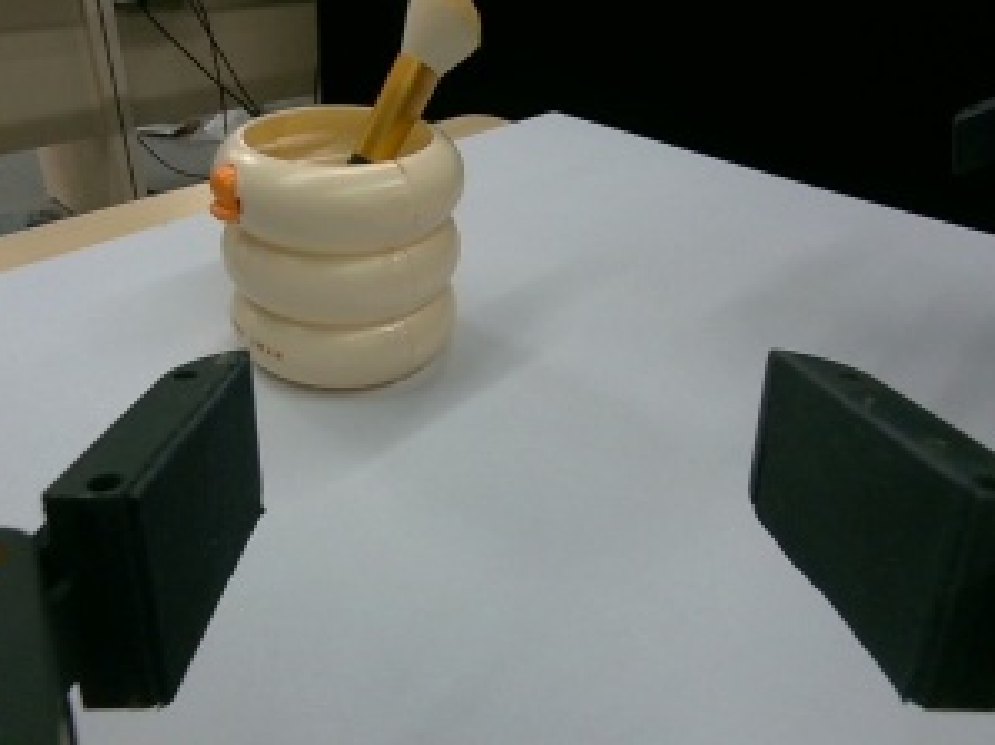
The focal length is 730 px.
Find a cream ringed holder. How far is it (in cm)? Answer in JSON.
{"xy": [338, 248], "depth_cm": 27.5}
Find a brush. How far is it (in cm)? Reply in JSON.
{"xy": [419, 48], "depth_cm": 29.8}
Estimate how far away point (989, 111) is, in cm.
28.3
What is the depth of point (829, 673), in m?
0.213
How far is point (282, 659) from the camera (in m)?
0.208
